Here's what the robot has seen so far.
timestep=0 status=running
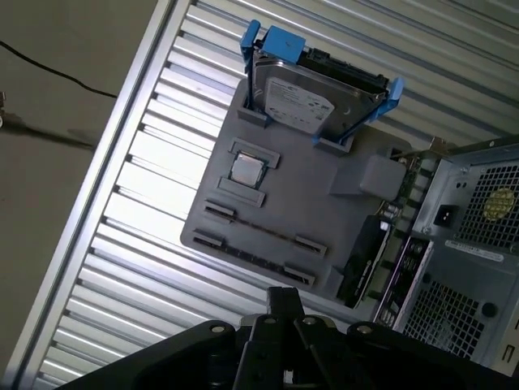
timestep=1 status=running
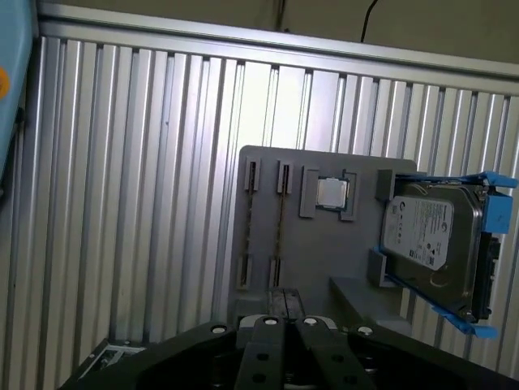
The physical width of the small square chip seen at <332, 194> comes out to 3.1 centimeters.
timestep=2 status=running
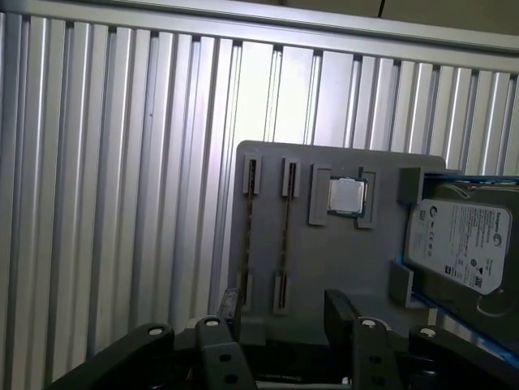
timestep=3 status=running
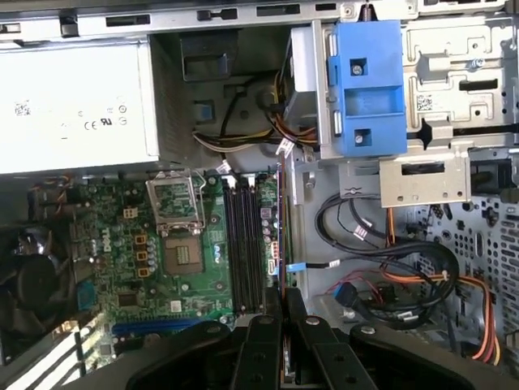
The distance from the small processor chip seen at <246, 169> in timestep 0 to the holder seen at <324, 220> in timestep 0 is 10.8 centimeters.
